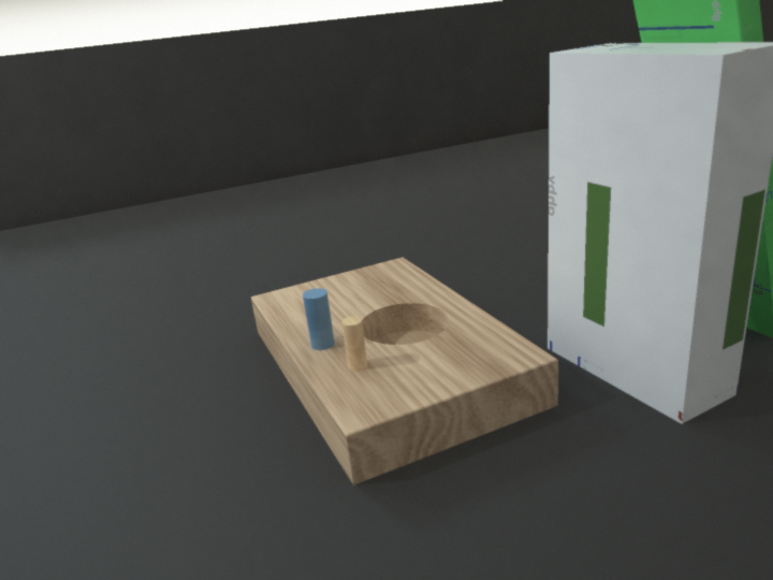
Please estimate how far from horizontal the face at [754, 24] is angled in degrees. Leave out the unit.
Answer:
90
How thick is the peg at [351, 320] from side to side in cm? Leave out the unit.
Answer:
1
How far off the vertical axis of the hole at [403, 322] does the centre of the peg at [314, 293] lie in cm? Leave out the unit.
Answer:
4
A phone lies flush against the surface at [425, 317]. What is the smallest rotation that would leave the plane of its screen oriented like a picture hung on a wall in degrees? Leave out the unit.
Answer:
0
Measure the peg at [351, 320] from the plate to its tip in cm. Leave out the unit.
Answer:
2
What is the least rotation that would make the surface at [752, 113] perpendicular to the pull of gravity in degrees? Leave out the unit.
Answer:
90
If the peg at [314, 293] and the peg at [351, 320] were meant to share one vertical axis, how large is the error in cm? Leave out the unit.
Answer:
3
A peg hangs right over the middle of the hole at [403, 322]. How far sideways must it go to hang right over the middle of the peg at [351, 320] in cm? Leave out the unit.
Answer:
4
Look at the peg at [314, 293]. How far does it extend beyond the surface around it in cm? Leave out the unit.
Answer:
3
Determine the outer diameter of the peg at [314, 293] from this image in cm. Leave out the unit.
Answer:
1
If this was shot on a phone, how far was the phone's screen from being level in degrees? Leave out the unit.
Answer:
66
